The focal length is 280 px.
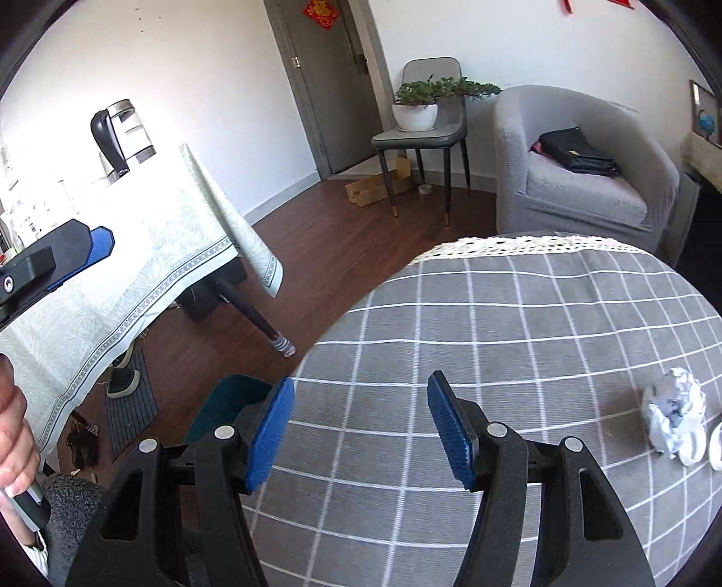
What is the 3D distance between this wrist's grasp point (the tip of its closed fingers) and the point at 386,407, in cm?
4.5

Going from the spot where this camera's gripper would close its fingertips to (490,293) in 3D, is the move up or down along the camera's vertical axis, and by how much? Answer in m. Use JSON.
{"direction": "up", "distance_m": 0.046}

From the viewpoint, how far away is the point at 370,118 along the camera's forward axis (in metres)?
2.266

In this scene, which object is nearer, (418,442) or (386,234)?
(418,442)

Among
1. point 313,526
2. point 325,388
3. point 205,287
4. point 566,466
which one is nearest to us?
point 566,466

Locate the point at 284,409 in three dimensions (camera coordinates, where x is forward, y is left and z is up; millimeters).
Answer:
(101, 30, -41)

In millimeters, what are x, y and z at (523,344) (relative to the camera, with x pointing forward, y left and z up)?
(167, -112, -27)

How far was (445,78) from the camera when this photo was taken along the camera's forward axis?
971 millimetres

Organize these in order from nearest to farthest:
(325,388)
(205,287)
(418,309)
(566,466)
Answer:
(566,466), (325,388), (418,309), (205,287)

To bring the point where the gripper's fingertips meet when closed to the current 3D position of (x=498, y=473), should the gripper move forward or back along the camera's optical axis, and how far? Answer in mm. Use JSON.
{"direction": "back", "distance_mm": 74}

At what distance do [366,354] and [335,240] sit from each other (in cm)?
125.5

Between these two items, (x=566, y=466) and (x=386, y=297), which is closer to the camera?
(x=566, y=466)

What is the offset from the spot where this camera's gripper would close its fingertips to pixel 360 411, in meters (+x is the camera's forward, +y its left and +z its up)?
(0.035, 0.001, -0.030)

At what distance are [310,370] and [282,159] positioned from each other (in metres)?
2.162

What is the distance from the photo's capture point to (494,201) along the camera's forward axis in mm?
1325

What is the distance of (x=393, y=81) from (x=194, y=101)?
127.7cm

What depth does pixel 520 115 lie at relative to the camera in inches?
27.53

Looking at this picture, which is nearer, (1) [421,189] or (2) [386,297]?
(2) [386,297]

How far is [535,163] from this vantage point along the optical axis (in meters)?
0.762

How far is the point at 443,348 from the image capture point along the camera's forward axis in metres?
0.182

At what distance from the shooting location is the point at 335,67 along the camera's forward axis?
1.757 metres

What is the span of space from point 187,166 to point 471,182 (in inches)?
58.36

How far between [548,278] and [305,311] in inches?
36.77

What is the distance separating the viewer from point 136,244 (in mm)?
404

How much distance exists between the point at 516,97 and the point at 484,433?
126.1 cm

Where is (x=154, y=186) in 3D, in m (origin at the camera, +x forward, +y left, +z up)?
(0.390, 0.400, 0.230)

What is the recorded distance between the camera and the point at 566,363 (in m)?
0.146
